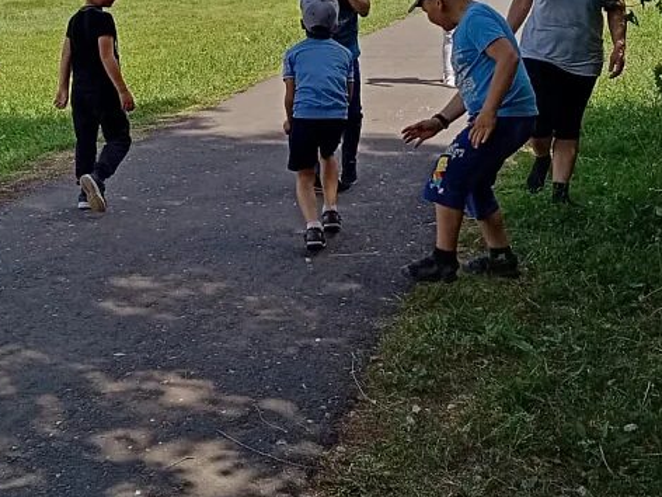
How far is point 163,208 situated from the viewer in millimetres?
7490

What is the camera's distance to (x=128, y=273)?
20.0ft

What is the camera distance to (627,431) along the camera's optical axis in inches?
162

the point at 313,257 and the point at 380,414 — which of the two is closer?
the point at 380,414

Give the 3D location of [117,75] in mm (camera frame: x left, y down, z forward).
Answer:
(1335, -1080, 7076)

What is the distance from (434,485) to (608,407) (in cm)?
88

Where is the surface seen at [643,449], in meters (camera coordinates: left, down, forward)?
(-1.05, 0.68, 4.01)

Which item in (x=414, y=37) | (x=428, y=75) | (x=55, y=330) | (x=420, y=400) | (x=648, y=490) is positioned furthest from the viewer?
(x=414, y=37)

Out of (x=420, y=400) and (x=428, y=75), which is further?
(x=428, y=75)

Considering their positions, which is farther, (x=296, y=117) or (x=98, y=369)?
(x=296, y=117)

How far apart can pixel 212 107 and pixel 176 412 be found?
7.41 meters

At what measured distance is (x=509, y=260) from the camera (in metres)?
5.87

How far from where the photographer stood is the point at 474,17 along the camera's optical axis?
5.53 meters

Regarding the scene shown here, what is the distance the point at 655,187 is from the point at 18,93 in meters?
7.62

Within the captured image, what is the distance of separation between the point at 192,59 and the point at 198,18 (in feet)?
21.8

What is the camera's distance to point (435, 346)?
493cm

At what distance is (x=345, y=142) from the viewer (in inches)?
309

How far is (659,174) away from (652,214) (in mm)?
970

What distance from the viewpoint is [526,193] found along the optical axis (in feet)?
24.6

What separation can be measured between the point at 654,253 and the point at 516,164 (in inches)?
102

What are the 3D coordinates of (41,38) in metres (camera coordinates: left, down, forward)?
(4.82, -3.49, 18.77)

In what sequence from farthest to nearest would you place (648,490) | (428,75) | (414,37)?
(414,37) → (428,75) → (648,490)

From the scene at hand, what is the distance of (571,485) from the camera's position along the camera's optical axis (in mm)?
3802
